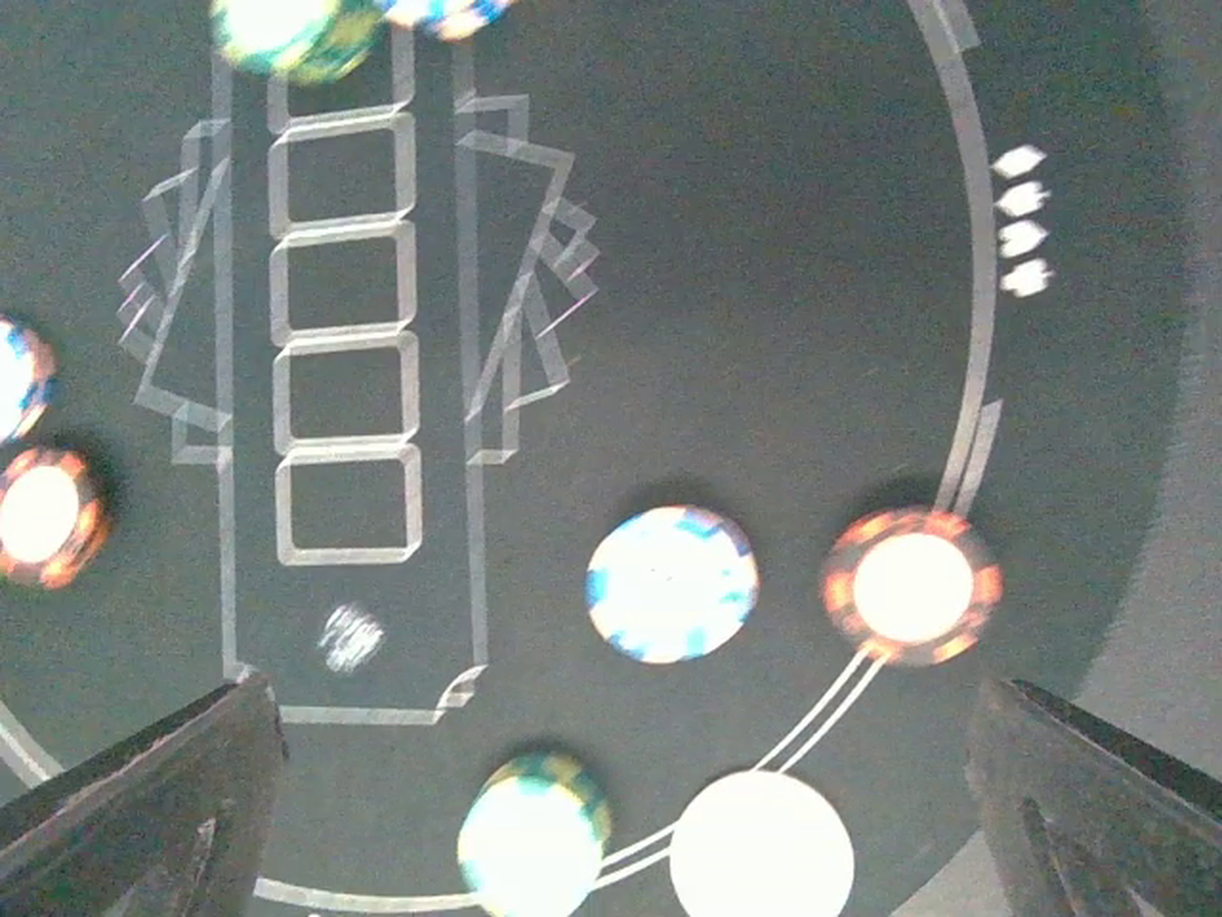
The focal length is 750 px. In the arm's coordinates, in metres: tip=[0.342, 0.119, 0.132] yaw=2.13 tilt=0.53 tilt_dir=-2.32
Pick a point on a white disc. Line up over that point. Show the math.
White disc: at (760, 845)
Spot straight below the gripper: (683, 608)
Error right in the image ≈ 0.020 m
Error up in the image ≈ -0.067 m
Image right, in the arm's axes = (cos(yaw), sin(yaw)) = (cos(2.13), sin(2.13)) = (-0.531, 0.848)
Image up, in the arm's axes = (-sin(yaw), cos(yaw)) = (-0.848, -0.531)
Move = error right × image right + error up × image up = 0.020 × (-0.531, 0.848) + (-0.067) × (-0.848, -0.531) = (0.046, 0.053) m
Target = tip + move = (0.342, 0.119) + (0.046, 0.053) = (0.388, 0.172) m
Distance to move = √(0.046² + 0.053²) = 0.070 m
Lined up to begin with (within 0.02 m)? 0.070 ≥ 0.02, so no
